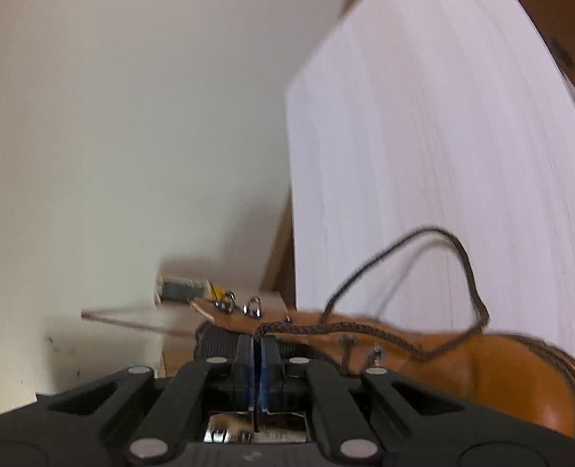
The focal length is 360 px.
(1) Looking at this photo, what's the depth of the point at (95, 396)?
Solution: 6.9 centimetres.
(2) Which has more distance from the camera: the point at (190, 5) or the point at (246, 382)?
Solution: The point at (190, 5).
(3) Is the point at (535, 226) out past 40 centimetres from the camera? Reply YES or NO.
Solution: NO.
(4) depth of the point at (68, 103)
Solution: 127.4 centimetres.
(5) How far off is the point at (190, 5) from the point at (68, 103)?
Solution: 69.6 centimetres.
